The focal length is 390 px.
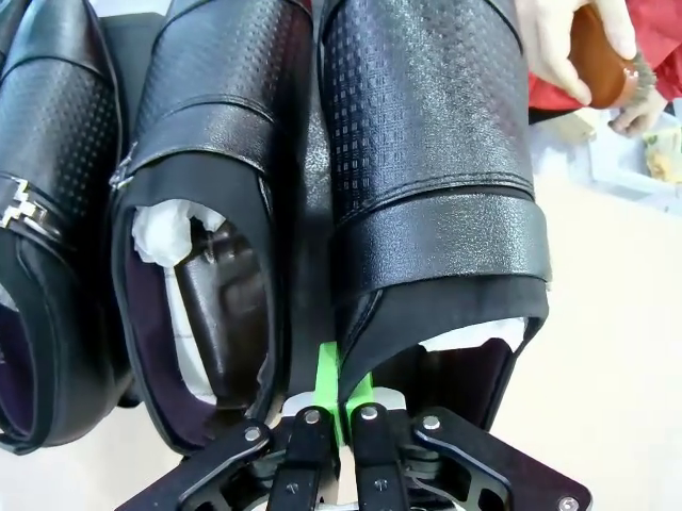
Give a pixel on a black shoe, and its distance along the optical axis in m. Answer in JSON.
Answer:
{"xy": [433, 181], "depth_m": 0.103}

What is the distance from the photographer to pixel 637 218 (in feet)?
1.06

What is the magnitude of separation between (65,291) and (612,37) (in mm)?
353

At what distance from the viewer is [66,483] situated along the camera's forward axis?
26.8cm

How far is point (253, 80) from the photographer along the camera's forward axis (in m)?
0.13

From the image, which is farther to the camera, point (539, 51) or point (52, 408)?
point (539, 51)

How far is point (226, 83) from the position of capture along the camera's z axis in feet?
0.41

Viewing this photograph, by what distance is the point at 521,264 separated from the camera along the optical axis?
99 millimetres

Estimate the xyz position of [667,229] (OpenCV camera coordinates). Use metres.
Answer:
(0.366, -0.037, 0.325)

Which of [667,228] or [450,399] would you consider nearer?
[450,399]

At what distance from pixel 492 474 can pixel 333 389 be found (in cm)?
5.7

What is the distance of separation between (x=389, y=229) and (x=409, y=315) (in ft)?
0.08

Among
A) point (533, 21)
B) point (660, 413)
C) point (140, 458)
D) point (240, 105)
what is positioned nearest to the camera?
point (240, 105)

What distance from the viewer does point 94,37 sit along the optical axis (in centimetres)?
16.1

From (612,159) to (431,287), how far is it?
1.59 m

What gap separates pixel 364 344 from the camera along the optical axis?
0.355 ft

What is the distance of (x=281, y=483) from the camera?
0.08 meters

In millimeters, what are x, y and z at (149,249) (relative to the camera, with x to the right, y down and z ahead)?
(-77, -5, 141)
